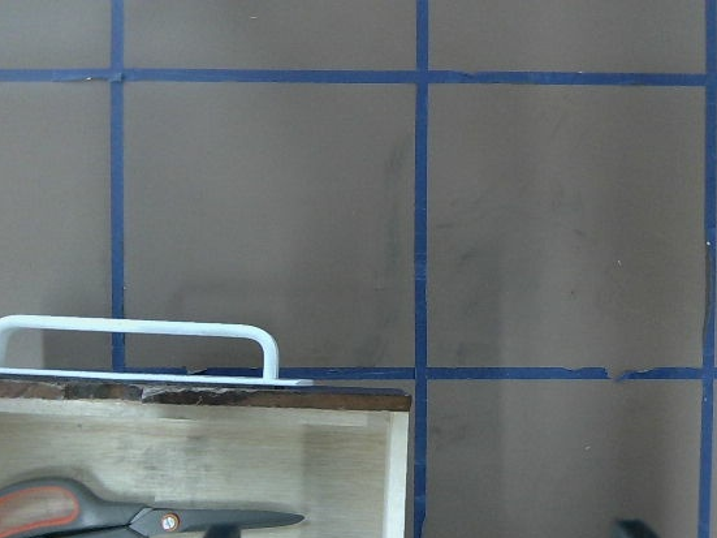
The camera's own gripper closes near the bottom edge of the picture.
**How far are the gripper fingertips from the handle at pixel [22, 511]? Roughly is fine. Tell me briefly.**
Approximately 313mm.

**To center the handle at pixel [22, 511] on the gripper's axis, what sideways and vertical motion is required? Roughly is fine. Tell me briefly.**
Move 228mm to the left and 81mm down.

